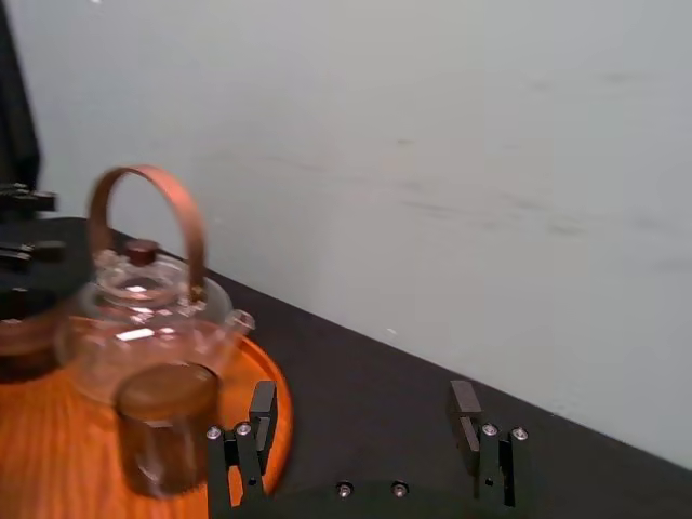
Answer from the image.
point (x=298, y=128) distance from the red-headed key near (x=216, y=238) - No red-headed key in view.
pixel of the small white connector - No small white connector visible.
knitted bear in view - No.
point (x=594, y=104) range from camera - 33 cm.
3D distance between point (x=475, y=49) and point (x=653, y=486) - 38 cm.
